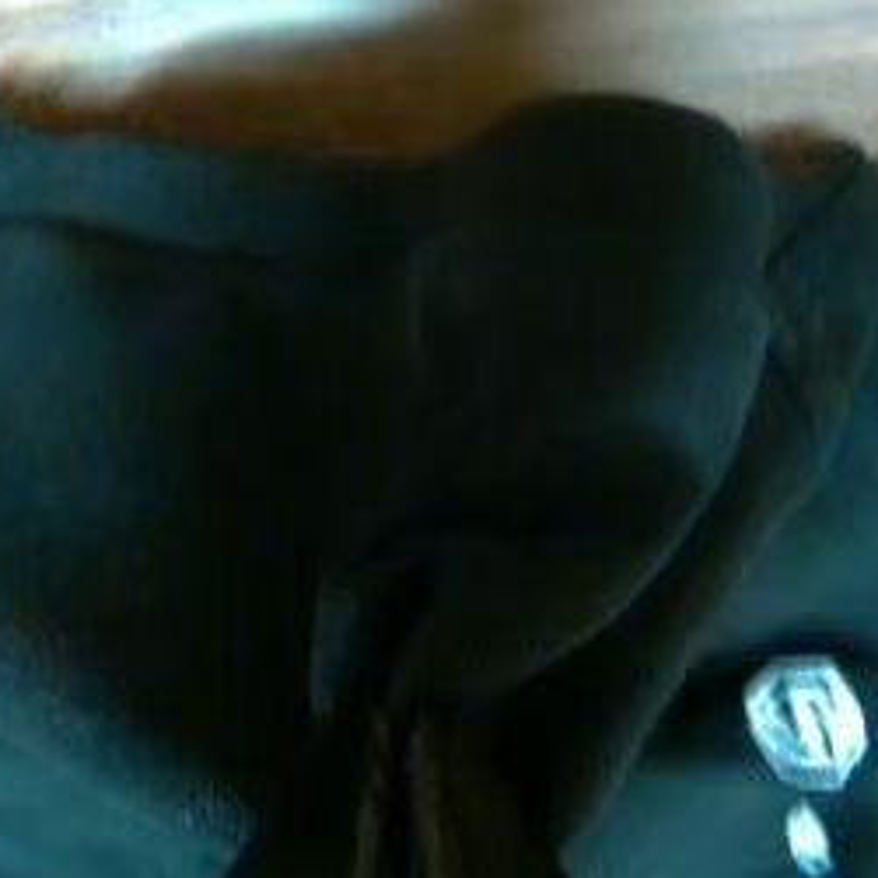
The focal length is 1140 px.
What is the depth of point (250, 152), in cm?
19.2
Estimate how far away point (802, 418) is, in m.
0.18
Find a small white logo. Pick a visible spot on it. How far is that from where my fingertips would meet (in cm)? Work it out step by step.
Where the fingertips would meet: at (393, 758), depth ≈ 9.5 cm
Small white logo: at (806, 715), depth ≈ 20.8 cm
Ahead = object depth - fingertip depth = 20.8 - 9.5 = 11.3 cm
Right of the fingertips ≈ 7.6 cm
Down from the fingertips ≈ 3.4 cm
Straight-line distance = √(ahead² + right² + down²) = √(11.3² + 7.6² + 3.4²) = 14.0 cm
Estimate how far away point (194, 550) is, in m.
0.20
